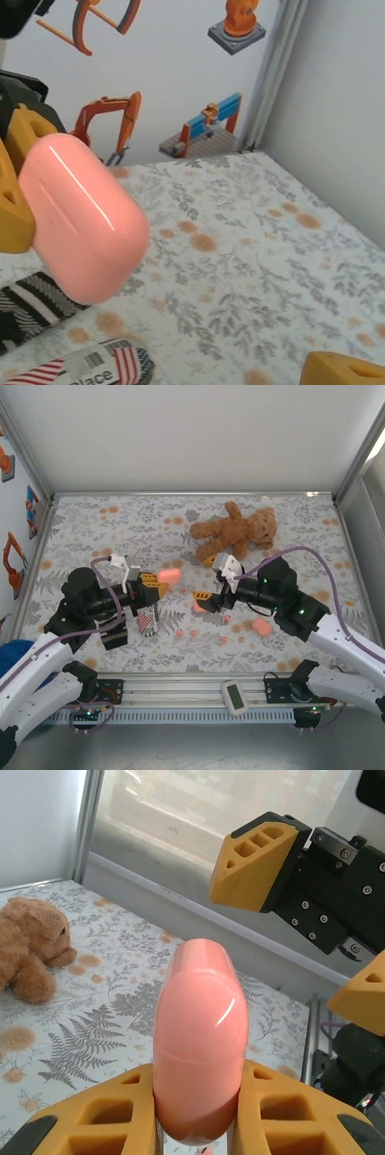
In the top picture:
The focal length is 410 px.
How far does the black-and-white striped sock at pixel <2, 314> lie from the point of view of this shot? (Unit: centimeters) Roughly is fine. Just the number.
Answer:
45
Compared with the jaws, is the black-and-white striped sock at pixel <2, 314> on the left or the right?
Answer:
left
